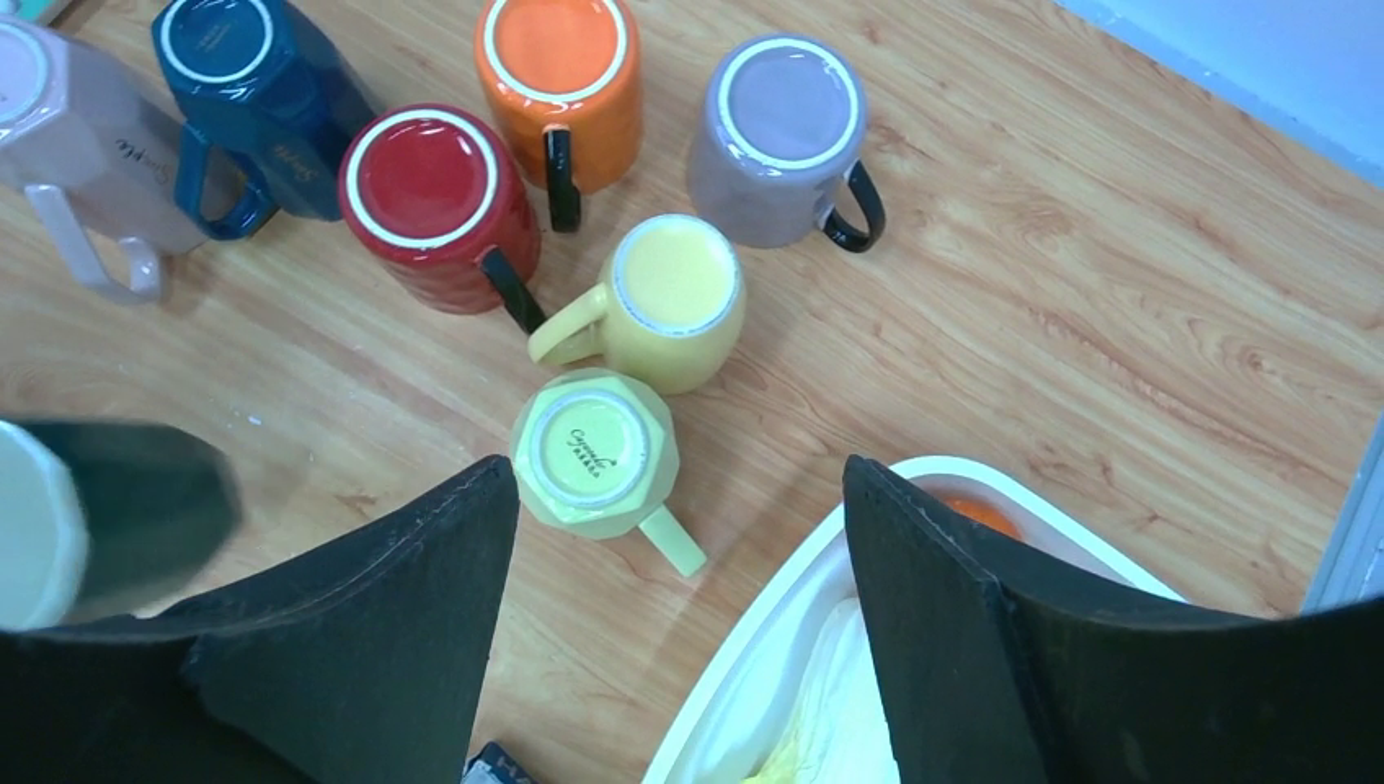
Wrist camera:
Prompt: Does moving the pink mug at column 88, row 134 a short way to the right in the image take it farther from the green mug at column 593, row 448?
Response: No.

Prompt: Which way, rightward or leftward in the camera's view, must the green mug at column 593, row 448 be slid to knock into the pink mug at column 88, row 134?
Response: Leftward.

